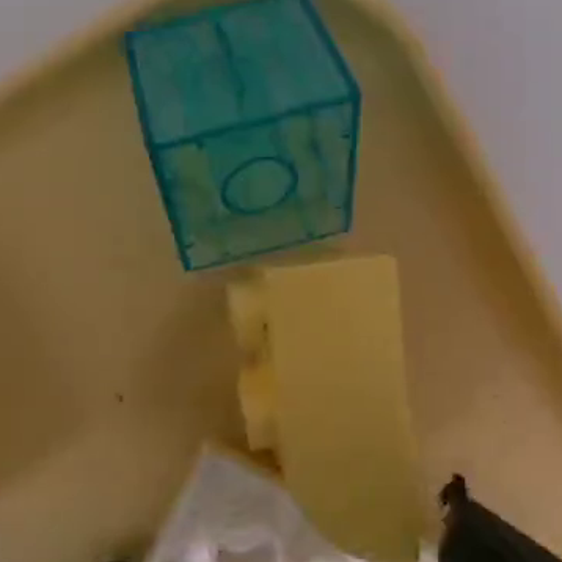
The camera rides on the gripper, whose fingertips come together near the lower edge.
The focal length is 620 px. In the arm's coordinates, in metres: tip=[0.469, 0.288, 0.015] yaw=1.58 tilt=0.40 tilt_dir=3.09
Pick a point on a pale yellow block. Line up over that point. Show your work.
Pale yellow block: at (344, 386)
Spot straight below the gripper: (213, 494)
Error right in the picture ≈ 0.019 m
Error up in the picture ≈ 0.024 m
Picture right, in the arm's axes = (cos(yaw), sin(yaw)) = (cos(1.58), sin(1.58)) = (-0.009, 1.000)
Picture up, in the arm's axes = (-sin(yaw), cos(yaw)) = (-1.000, -0.009)
Move = error right × picture right + error up × picture up = 0.019 × (-0.009, 1.000) + 0.024 × (-1.000, -0.009) = (-0.024, 0.019) m
Goal = tip + move = (0.469, 0.288) + (-0.024, 0.019) = (0.445, 0.307) m
Length of the move = √((-0.024)² + 0.019²) = 0.031 m
Lined up already (within 0.02 m)? 0.031 ≥ 0.02, so no
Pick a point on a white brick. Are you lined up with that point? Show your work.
White brick: at (247, 561)
Spot straight below the gripper: (213, 494)
Error right in the picture ≈ 0.006 m
Error up in the picture ≈ -0.013 m
Picture right, in the arm's axes = (cos(yaw), sin(yaw)) = (cos(1.58), sin(1.58)) = (-0.009, 1.000)
Picture up, in the arm's axes = (-sin(yaw), cos(yaw)) = (-1.000, -0.009)
Move = error right × picture right + error up × picture up = 0.006 × (-0.009, 1.000) + (-0.013) × (-1.000, -0.009) = (0.013, 0.006) m
Goal = tip + move = (0.469, 0.288) + (0.013, 0.006) = (0.482, 0.294) m
Length of the move = √(0.013² + 0.006²) = 0.014 m
Lined up (within 0.02 m)? 0.014 < 0.02, so yes
